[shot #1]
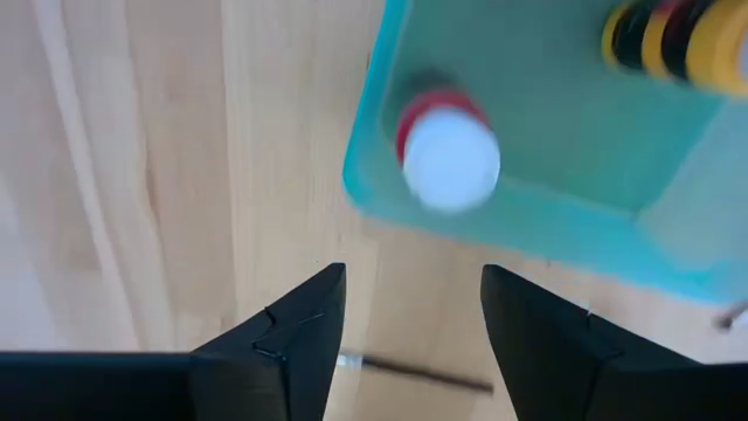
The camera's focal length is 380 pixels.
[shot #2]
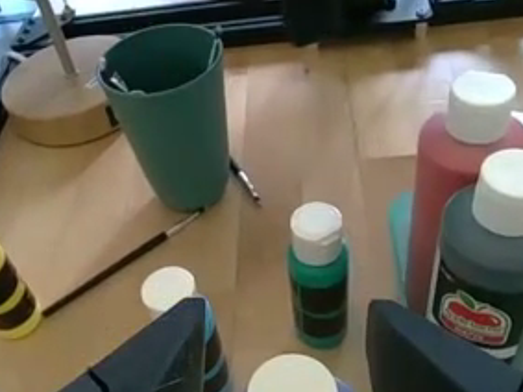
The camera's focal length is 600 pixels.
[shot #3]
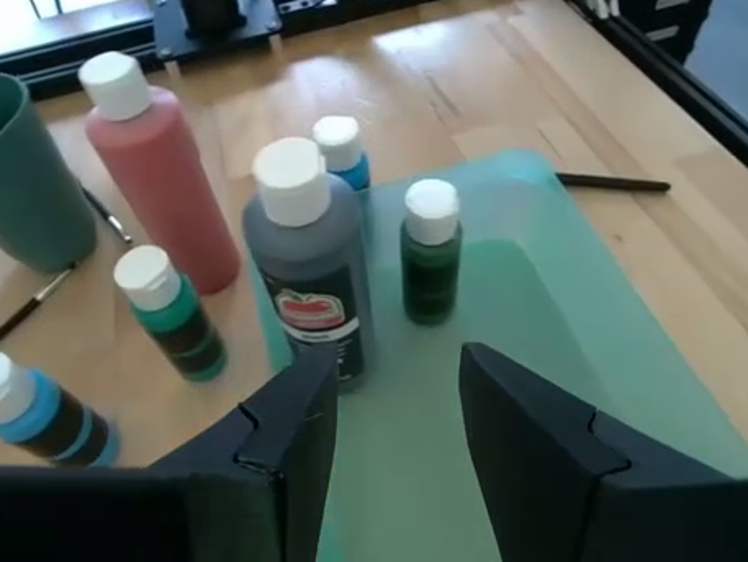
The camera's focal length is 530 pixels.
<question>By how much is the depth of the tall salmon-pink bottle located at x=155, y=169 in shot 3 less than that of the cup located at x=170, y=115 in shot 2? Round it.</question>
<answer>4 inches</answer>
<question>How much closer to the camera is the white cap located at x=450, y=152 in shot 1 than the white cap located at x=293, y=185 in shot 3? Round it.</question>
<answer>3 inches</answer>
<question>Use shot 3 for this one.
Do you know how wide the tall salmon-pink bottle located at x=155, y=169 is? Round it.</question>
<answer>2 inches</answer>
